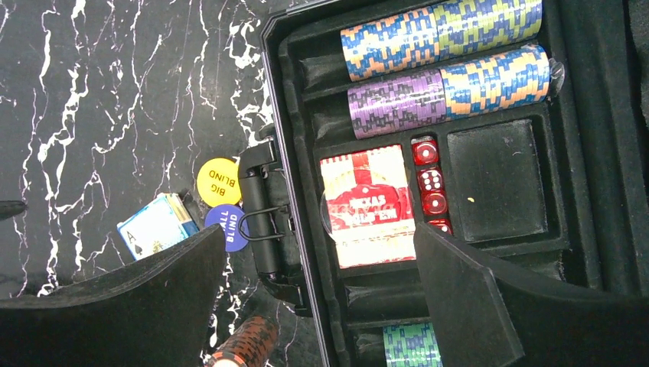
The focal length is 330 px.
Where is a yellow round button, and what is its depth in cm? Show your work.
Position in the image: (217, 181)
Edges: (215, 158), (220, 204)
Apparent size = sqrt((220 - 215)^2 + (204 - 158)^2) = 46 px
Real size ≈ 4.5 cm
Depth = focal length * real size / apparent size = 330 * 4.5 / 46 = 32.3 cm
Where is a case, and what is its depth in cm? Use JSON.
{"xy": [544, 160], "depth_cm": 24.8}
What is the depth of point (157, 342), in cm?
8.7
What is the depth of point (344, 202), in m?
0.263
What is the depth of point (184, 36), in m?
0.316
